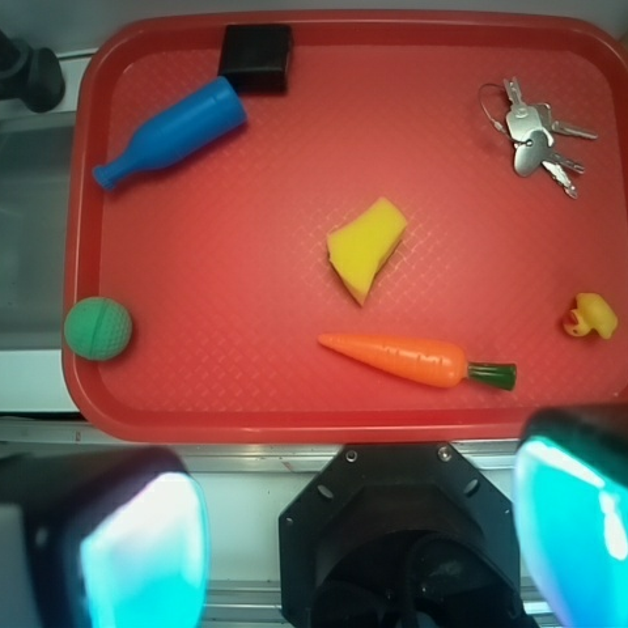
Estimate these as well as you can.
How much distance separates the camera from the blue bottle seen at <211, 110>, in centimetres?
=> 28.0 centimetres.
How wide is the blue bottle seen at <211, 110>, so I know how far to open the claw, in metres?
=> 0.032 metres.
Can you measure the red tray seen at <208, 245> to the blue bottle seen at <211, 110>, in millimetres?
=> 89 millimetres.
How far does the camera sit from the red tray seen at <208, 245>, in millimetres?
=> 298 millimetres.
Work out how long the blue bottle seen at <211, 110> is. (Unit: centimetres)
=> 11.2 centimetres.
